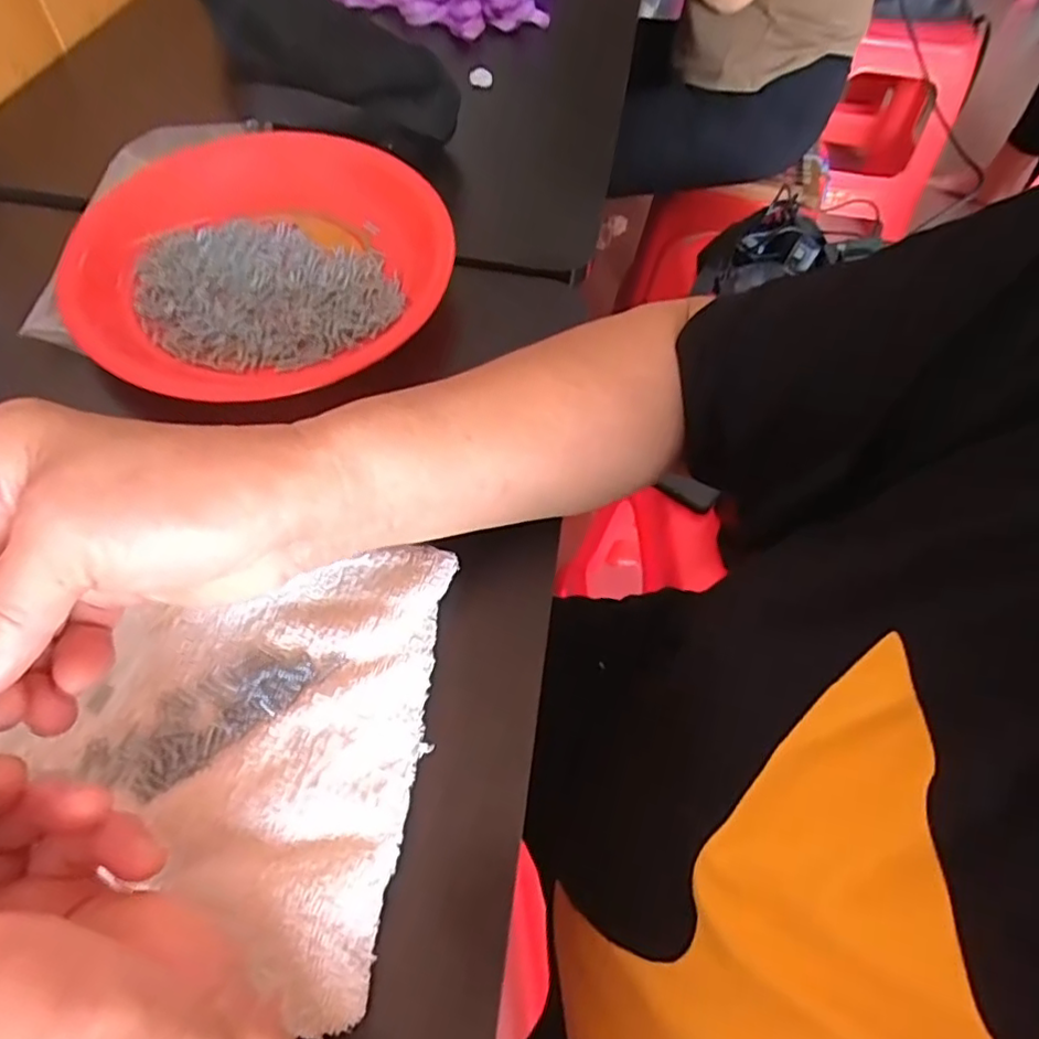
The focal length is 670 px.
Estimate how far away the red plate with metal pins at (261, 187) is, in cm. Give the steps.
Endpoints: (56, 270), (453, 270)
Real size ≈ 24.7 cm
Apparent size = 453 - 56 = 397 px
Depth = focal length * real size / apparent size = 670 * 24.7 / 397 = 41.7 cm
